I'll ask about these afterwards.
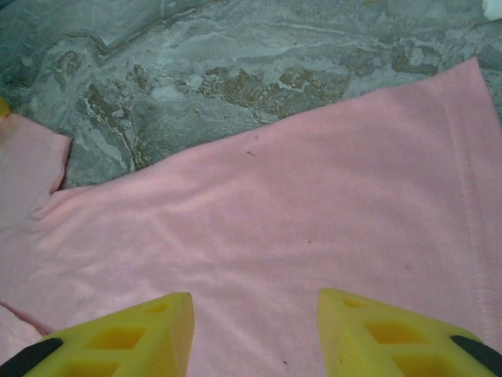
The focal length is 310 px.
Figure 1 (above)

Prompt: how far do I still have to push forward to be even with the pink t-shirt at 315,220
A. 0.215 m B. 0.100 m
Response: B

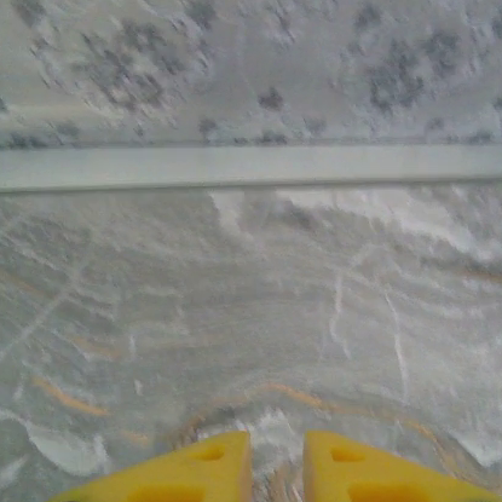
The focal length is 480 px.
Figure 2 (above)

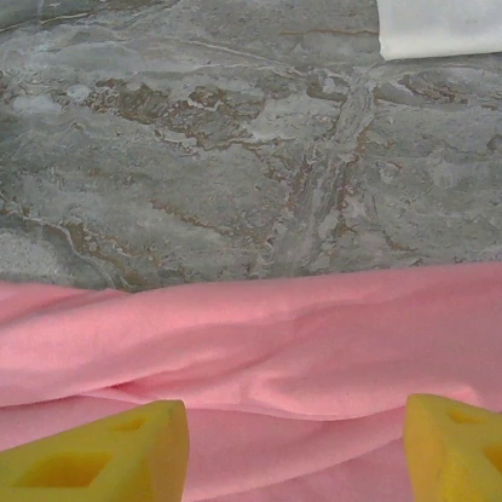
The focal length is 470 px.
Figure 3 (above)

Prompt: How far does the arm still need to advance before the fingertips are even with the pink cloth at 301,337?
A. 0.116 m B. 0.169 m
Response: A

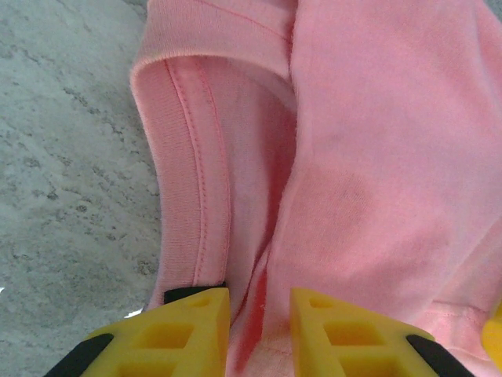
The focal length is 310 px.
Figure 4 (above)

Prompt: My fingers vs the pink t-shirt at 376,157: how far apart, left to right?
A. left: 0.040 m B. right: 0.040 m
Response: B

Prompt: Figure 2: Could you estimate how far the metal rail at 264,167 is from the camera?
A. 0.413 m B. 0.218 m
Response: B

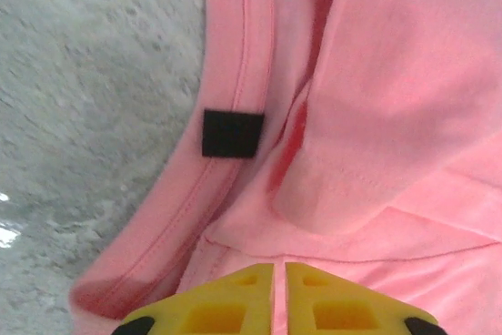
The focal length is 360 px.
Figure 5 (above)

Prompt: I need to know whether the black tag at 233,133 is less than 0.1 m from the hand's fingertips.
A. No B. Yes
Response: B

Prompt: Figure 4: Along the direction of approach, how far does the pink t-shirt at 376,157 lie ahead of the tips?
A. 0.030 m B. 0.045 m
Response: A

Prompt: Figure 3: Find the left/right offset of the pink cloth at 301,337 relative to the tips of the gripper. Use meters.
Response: right: 0.005 m

